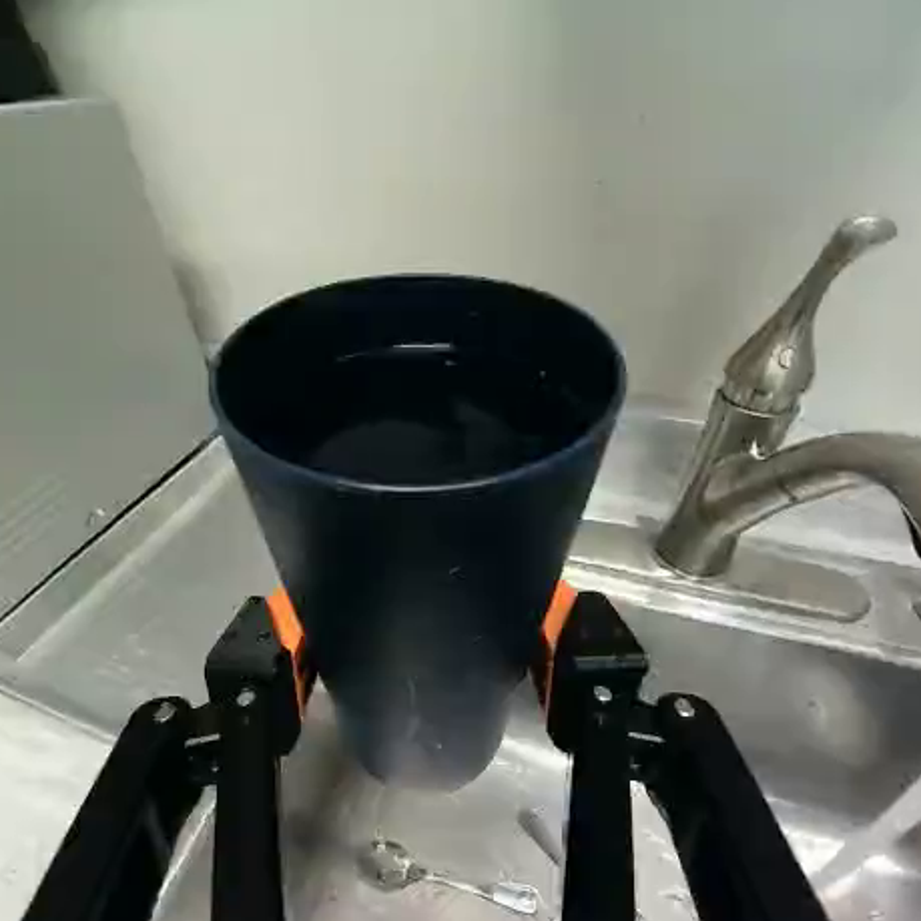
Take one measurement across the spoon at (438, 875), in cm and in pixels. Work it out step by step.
Physical span ≈ 15.9 cm
Edge pixels: (358, 859), (539, 896)
Apparent span = sqrt((539 - 358)^2 + (896 - 859)^2) = 185 px
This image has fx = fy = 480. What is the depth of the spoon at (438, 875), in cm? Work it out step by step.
Depth = focal length * physical span / apparent span = 480 * 15.9 / 185 = 41.3 cm
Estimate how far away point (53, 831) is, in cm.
26.7
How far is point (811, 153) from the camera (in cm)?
31.0
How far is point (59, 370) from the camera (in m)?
0.354
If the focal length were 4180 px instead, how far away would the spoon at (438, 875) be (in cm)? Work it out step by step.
Depth = focal length * physical span / apparent span = 4180 * 15.9 / 185 = 359.3 cm
